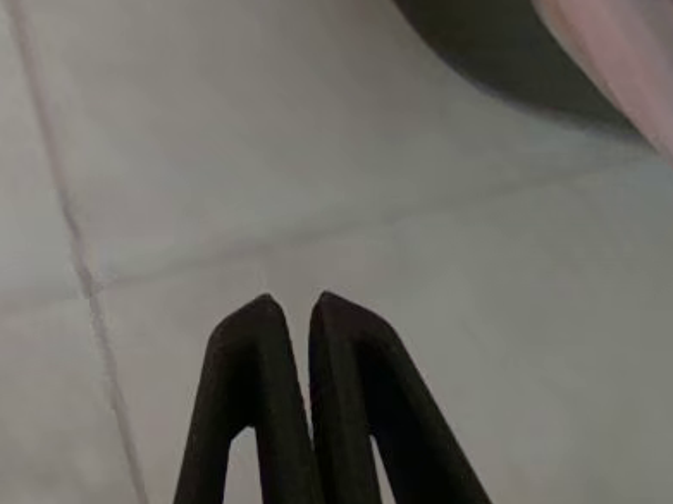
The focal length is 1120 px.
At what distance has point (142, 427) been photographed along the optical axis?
41.4 centimetres

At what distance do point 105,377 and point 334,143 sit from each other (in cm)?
11.9

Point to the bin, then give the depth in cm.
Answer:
(458, 9), 41.6 cm

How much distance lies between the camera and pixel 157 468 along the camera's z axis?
0.42m

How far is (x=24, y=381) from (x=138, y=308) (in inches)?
1.97

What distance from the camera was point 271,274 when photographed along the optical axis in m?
0.41

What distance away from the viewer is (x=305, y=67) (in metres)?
0.41

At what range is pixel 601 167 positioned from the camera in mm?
435

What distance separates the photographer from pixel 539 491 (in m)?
0.45

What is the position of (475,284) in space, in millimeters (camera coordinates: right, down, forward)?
(50, 13, 432)

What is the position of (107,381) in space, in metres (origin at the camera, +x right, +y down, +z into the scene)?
(-0.086, 0.048, 0.408)

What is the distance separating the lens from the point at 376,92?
41.3 cm

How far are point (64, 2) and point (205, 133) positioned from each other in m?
0.07

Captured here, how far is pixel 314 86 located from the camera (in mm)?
408

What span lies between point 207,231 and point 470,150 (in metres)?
0.10
